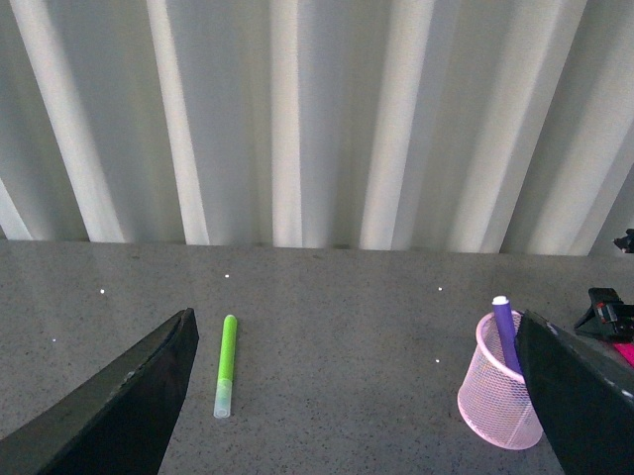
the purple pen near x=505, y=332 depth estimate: 374 mm.
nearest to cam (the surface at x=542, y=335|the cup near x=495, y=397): The surface at x=542, y=335.
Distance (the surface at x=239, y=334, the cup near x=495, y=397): 288 mm.
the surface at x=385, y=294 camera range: 567 mm.
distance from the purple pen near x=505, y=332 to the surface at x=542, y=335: 319 mm.
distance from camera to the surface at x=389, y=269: 623 mm.
